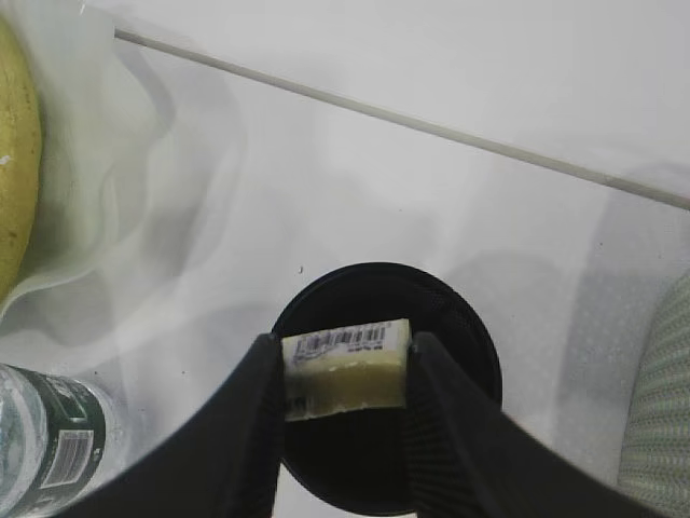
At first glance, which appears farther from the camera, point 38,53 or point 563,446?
point 38,53

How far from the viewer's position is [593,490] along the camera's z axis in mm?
63

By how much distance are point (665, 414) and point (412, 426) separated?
160 millimetres

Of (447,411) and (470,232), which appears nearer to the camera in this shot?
(447,411)

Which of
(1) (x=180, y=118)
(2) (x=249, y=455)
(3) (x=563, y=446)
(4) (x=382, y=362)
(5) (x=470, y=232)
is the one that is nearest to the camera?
(2) (x=249, y=455)

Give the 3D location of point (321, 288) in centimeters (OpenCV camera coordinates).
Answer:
(-0.9, 1.8, 19.1)

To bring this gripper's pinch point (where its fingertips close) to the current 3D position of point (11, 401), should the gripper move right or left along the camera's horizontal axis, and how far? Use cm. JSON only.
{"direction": "left", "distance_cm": 11.2}

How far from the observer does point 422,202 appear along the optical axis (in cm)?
31.0

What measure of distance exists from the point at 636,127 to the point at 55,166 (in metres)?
0.35

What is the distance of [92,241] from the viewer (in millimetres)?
298

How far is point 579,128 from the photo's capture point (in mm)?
322

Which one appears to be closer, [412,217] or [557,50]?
[412,217]

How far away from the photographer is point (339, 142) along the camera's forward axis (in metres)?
0.32

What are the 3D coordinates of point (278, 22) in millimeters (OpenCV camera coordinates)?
(-45, -143, 352)

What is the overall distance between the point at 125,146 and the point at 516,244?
0.24 metres

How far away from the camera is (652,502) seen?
0.662 ft

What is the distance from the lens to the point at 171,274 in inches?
11.68

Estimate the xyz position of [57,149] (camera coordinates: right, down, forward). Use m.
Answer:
(-0.172, -0.053, 0.316)

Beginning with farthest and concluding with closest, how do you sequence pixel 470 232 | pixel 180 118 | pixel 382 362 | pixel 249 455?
pixel 180 118 > pixel 470 232 > pixel 382 362 > pixel 249 455

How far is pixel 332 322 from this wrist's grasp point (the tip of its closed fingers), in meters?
0.09

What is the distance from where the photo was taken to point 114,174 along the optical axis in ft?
1.04

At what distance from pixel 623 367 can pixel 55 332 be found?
0.988 ft

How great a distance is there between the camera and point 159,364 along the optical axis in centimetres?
28.1

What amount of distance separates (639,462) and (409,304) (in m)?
0.12

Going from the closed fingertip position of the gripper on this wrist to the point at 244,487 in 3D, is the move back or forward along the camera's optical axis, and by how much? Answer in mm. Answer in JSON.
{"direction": "back", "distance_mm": 48}

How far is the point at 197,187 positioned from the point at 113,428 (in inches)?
5.39

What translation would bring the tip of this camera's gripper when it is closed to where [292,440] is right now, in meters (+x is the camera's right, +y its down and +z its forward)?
(-0.017, 0.042, 0.056)
